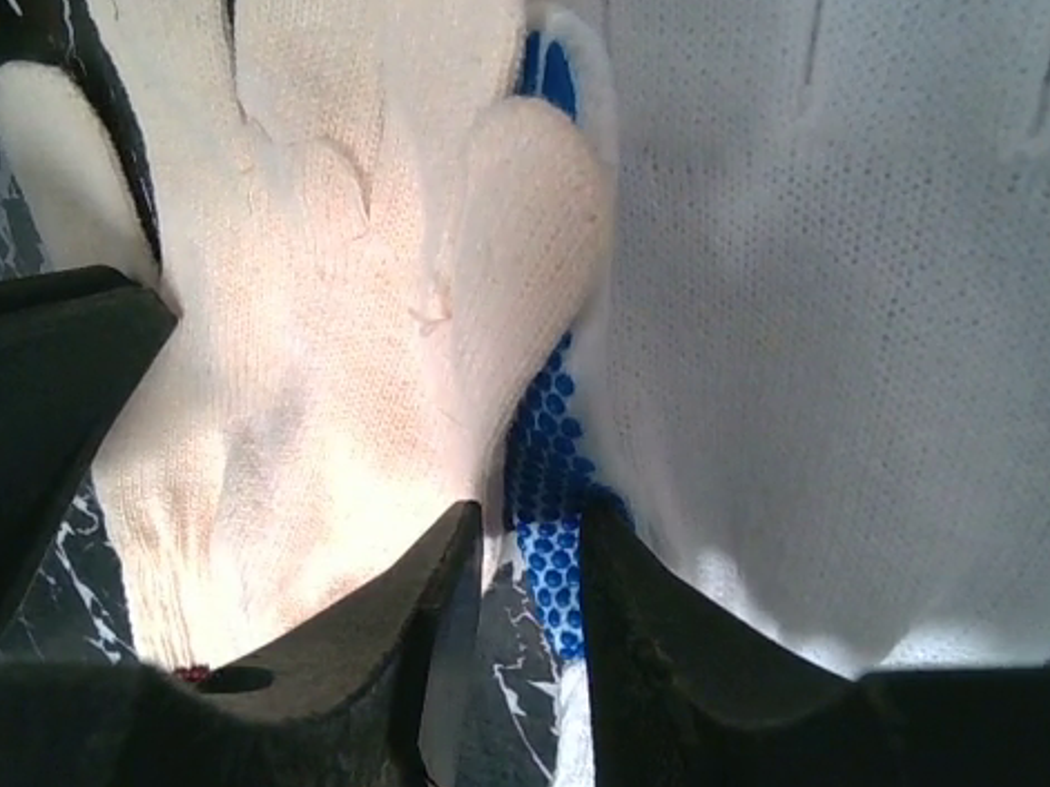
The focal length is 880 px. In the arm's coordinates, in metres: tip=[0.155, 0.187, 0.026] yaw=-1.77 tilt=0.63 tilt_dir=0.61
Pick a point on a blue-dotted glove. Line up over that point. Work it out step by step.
Blue-dotted glove: pixel (556, 467)
Where the gripper would land: (540, 512)
Gap right in the picture ≈ 0.002 m
Gap up in the picture ≈ 0.010 m
Picture right, in the arm's axes = (cos(yaw), sin(yaw)) = (cos(-1.77), sin(-1.77)) = (-0.198, -0.980)
Picture up, in the arm's axes = (-sin(yaw), cos(yaw)) = (0.980, -0.198)
Move = gap right * picture right + gap up * picture up = 0.002 * (-0.198, -0.980) + 0.010 * (0.980, -0.198) = (0.009, -0.004) m
Target = tip + move = (0.155, 0.187) + (0.009, -0.004) = (0.164, 0.183) m
Length of the move = sqrt(0.009^2 + (-0.004)^2) = 0.010 m
Already lined up (within 0.02 m)? 0.010 < 0.02, so yes
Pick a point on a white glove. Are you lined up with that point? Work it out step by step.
White glove: pixel (901, 197)
Where the gripper would land: (540, 512)
Gap right in the picture ≈ 0.048 m
Gap up in the picture ≈ 0.059 m
Picture right, in the arm's axes = (cos(yaw), sin(yaw)) = (cos(-1.77), sin(-1.77)) = (-0.198, -0.980)
Picture up, in the arm's axes = (-sin(yaw), cos(yaw)) = (0.980, -0.198)
Move = gap right * picture right + gap up * picture up = 0.048 * (-0.198, -0.980) + 0.059 * (0.980, -0.198) = (0.048, -0.059) m
Target = tip + move = (0.155, 0.187) + (0.048, -0.059) = (0.203, 0.128) m
Length of the move = sqrt(0.048^2 + (-0.059)^2) = 0.076 m
Lined up (within 0.02 m)? 0.076 >= 0.02, so no
